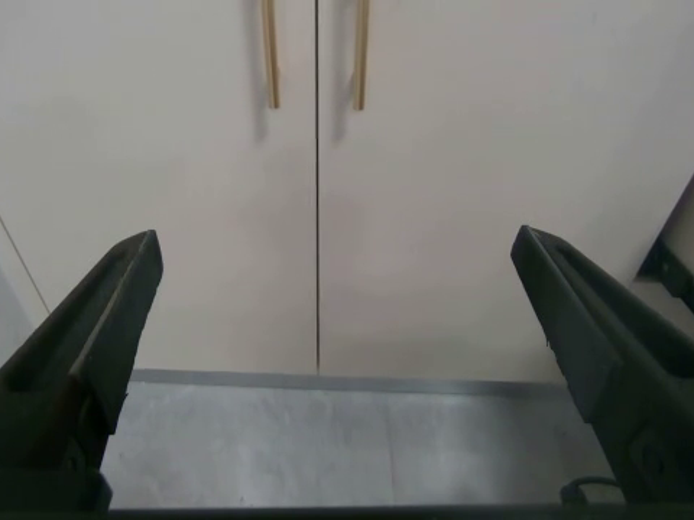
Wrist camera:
<question>Estimate depth: the surface at (366, 96). Answer in cm.</question>
<answer>49.3 cm.</answer>
<question>What distance separates the surface at (553, 71) from the camera? Answer in cm.</question>
<answer>48.3 cm.</answer>
<question>Along the viewing direction, how far away is the surface at (284, 486)? Answer in cm.</question>
<answer>78.2 cm.</answer>
<question>Say how far the surface at (336, 57) is from the surface at (284, 486). Answer in cm.</question>
<answer>66.5 cm.</answer>
